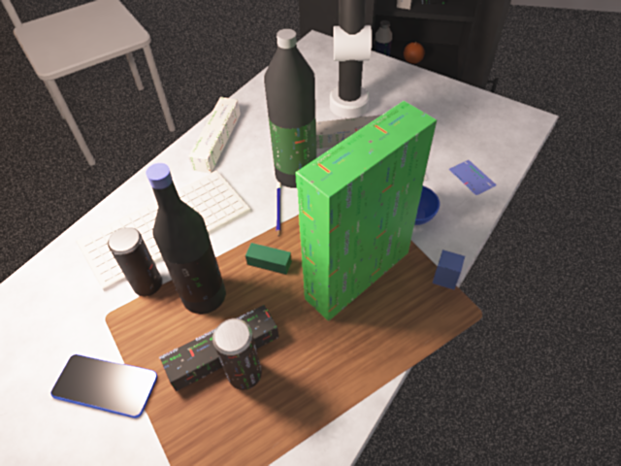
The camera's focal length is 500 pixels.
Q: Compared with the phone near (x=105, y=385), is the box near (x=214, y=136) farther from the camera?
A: yes
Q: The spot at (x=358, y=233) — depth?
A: 70.8 cm
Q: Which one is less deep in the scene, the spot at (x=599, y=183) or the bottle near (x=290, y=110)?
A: the bottle near (x=290, y=110)
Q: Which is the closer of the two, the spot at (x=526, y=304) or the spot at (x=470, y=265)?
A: the spot at (x=470, y=265)
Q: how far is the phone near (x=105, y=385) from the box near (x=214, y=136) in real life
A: 53.5 cm
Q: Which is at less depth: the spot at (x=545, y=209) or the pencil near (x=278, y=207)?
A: the pencil near (x=278, y=207)
